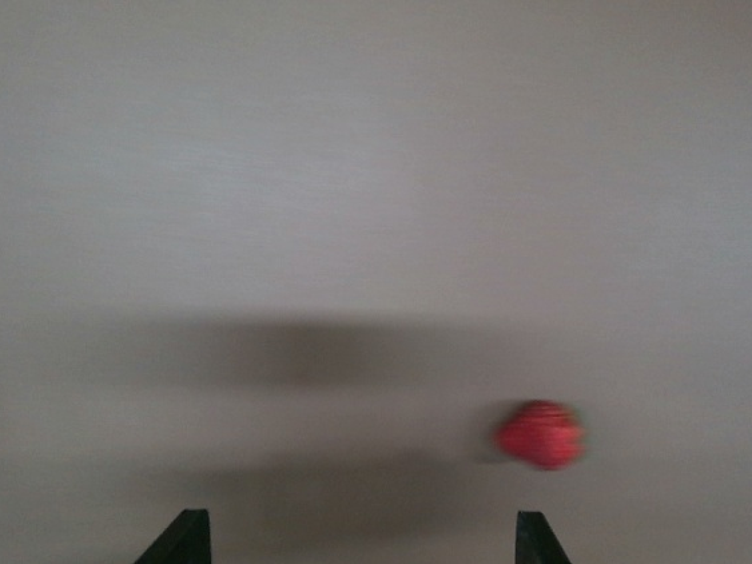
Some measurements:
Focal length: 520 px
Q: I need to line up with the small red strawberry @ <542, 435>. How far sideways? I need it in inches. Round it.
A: right by 3 inches
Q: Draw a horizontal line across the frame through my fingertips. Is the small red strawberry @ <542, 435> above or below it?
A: above
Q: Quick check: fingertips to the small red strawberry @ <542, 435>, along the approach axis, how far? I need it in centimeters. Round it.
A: about 7 centimeters
